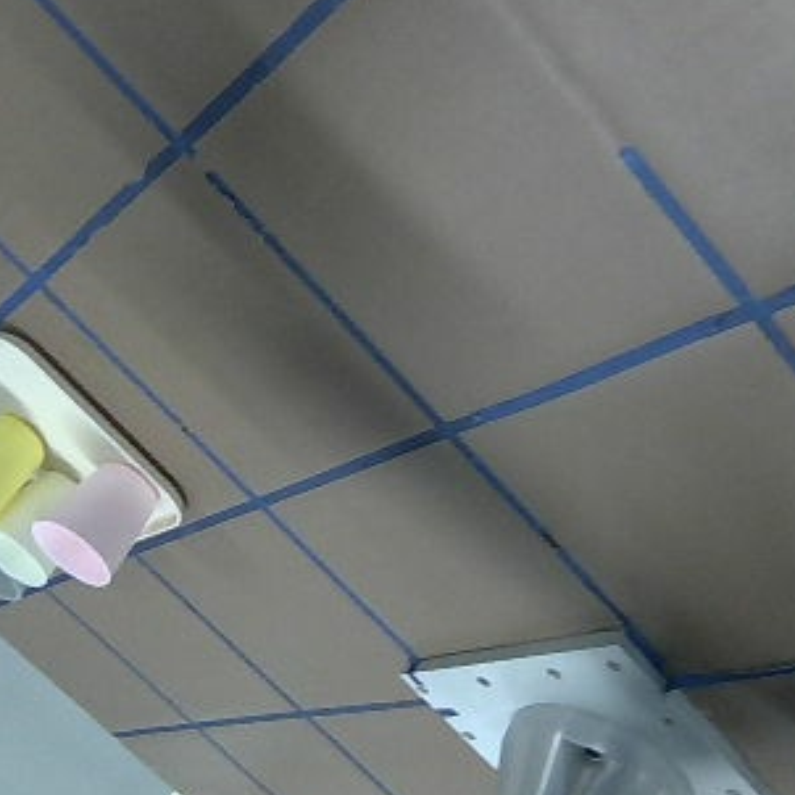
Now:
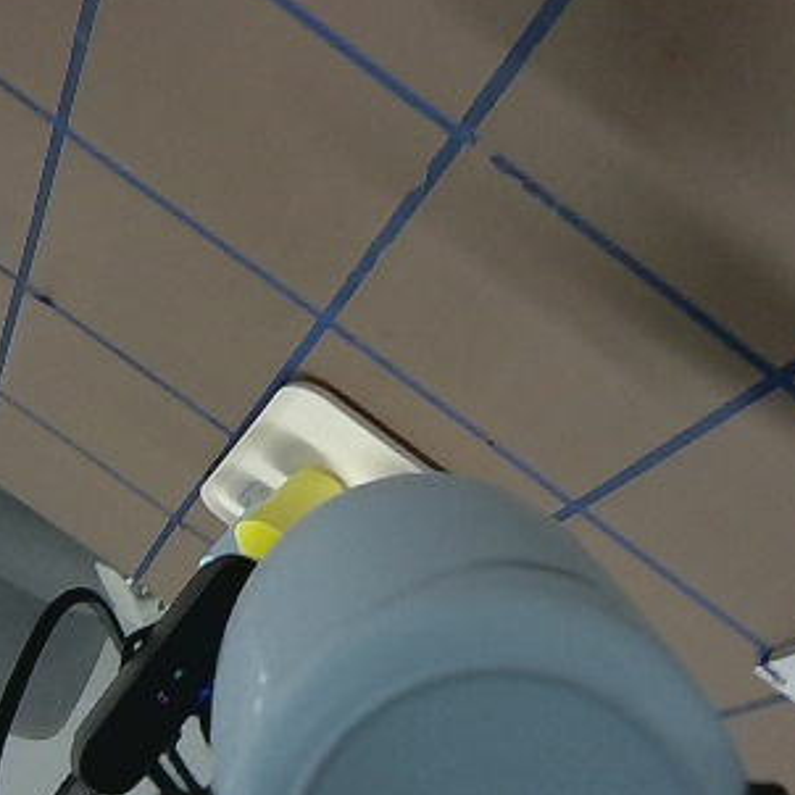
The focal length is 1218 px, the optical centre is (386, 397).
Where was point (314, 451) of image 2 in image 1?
[16, 400]
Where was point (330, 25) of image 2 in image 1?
[62, 8]
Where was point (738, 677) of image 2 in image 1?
[386, 678]
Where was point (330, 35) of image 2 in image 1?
[62, 18]
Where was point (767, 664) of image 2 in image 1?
[413, 673]
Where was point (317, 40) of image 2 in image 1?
[48, 19]
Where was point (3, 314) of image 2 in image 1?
out of view
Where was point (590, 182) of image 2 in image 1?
[296, 220]
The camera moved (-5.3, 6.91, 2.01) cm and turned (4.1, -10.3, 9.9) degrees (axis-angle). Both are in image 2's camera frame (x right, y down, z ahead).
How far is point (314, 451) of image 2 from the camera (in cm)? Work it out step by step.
Same point in image 1: (16, 400)
Lens distortion: small
Corrected for the turn = (16, 400) rotated by (-4.1, 10.3, -9.9) degrees = (256, 529)
Disparity in y = 529 - 451 = 78 px
Pixels from centre = 529 - 397 = 132 px
Depth = (focal length × move down - pixels from centre × move ahead) / disparity = (1218 × 6.91 - 132 × 2.01) / 78 = (8416.38 - 265.32) / 78 = 8151.06 / 78 = 104.5 cm
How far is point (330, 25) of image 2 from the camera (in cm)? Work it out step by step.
Same point in image 1: (62, 8)
Lens distortion: small
Corrected for the turn = (62, 8) rotated by (-4.1, 10.3, -9.9) degrees = (240, 153)
Disparity in y = 153 - 25 = 128 px
Pixels from centre = 153 - 397 = -244 px
Depth = (focal length × move down - pixels from centre × move ahead) / disparity = (1218 × 6.91 - (-244) × 2.01) / 128 = (8416.38 - (-490.44)) / 128 = 8906.82 / 128 = 69.6 cm
